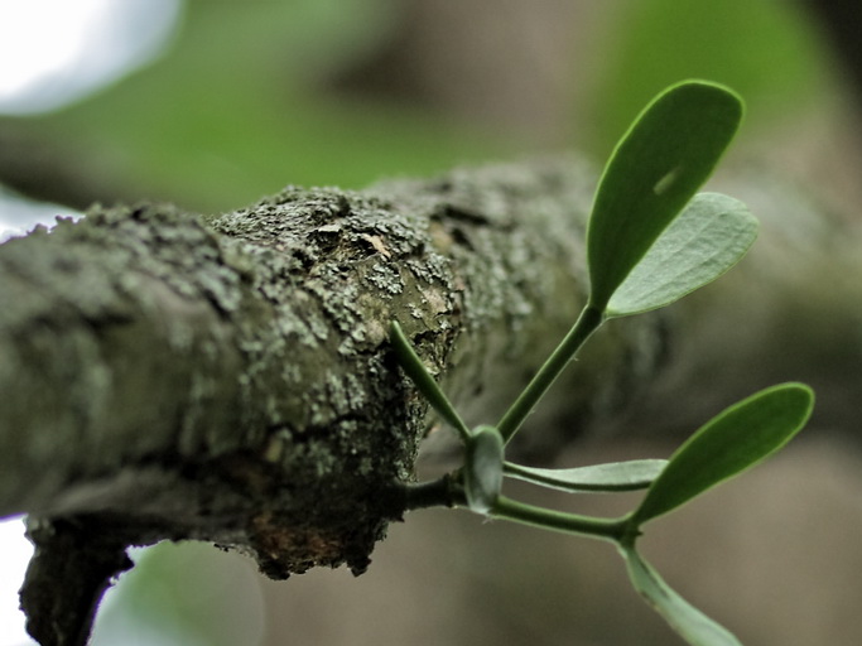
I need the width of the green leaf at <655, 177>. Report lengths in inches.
0.6 inches
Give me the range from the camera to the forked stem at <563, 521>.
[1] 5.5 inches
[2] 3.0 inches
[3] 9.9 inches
[3]
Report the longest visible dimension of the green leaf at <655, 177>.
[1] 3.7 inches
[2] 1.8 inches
[2]
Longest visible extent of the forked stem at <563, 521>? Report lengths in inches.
1.0 inches
